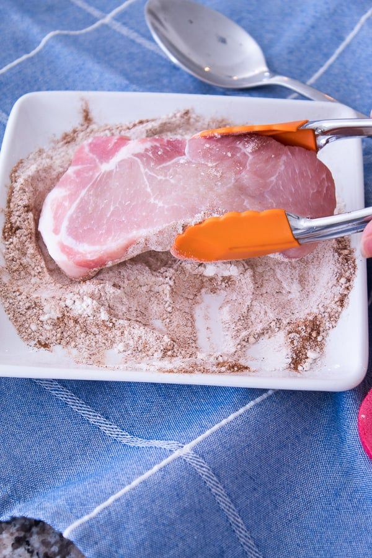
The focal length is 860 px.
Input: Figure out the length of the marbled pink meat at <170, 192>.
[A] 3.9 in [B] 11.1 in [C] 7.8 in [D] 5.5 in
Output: D
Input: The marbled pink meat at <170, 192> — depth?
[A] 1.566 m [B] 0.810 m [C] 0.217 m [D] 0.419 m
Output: D
